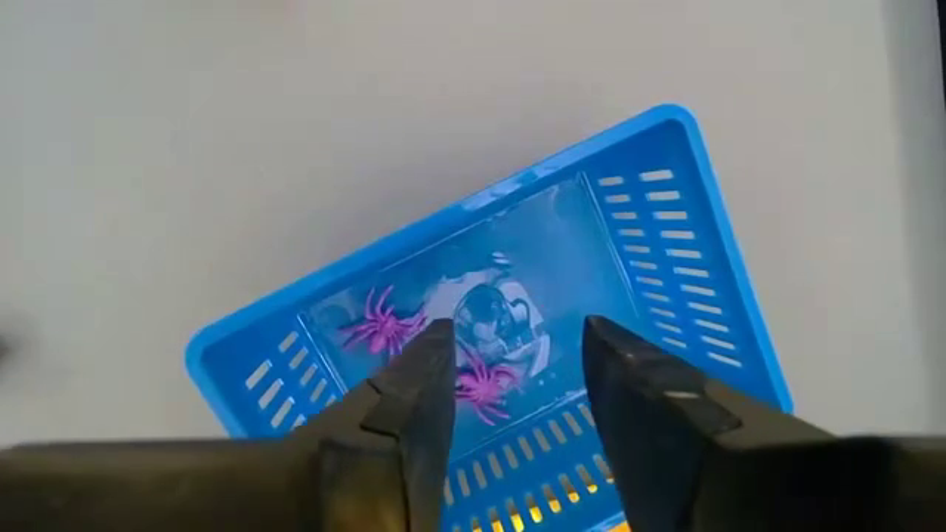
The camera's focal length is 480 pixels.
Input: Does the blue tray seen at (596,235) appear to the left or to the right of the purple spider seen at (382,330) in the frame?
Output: right
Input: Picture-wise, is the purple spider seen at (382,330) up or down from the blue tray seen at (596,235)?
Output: down
